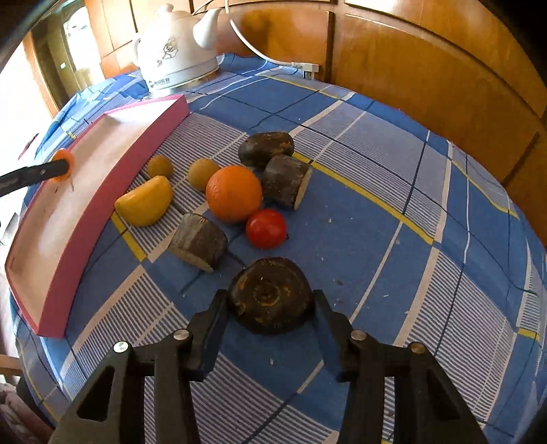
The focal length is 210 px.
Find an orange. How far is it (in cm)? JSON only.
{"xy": [234, 190], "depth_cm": 12.9}
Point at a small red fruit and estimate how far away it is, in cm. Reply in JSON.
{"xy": [266, 227], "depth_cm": 12.9}
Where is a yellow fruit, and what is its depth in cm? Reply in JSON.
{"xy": [145, 204], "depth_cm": 13.6}
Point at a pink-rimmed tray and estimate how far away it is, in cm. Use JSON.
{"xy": [97, 178], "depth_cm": 18.2}
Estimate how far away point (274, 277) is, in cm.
10.6
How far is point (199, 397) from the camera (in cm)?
9.5
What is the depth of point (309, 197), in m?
0.164
